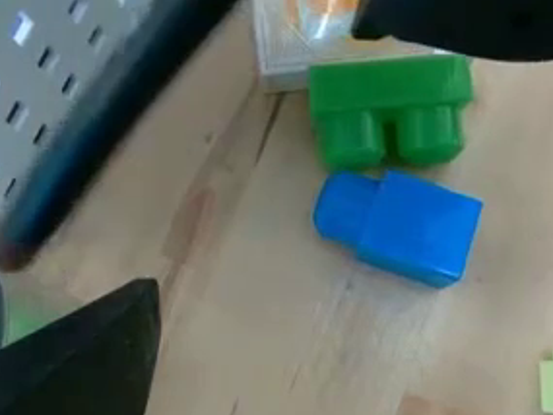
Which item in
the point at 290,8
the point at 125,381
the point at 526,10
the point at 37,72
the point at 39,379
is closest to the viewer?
the point at 39,379

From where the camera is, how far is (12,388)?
0.069m

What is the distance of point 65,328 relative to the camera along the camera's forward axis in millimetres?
87

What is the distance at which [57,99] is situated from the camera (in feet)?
0.708

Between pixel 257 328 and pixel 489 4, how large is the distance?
0.518 feet

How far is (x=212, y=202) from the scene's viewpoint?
0.865 ft

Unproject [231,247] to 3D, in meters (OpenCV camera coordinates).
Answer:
(-0.018, 0.016, 0.259)

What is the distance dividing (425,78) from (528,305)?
10.0 centimetres

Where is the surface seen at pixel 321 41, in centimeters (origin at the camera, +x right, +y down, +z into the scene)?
(1.9, -6.8, 25.7)

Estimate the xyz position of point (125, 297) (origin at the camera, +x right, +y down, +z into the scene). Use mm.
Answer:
(-23, 14, 99)

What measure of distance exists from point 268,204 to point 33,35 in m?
0.112

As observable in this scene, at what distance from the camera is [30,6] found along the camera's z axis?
0.181 meters

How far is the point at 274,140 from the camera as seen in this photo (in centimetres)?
26.9

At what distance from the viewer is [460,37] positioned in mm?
145

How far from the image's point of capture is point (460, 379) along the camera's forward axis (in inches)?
9.56

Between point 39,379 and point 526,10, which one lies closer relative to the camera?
point 39,379

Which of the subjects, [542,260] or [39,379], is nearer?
[39,379]

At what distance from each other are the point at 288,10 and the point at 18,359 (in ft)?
0.707

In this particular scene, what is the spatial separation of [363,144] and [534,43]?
0.324 feet

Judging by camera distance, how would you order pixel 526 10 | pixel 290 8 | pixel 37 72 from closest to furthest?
pixel 526 10 → pixel 37 72 → pixel 290 8

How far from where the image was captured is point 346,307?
0.251 m

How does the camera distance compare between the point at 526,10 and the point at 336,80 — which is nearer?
the point at 526,10

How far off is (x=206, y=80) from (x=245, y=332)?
110 millimetres
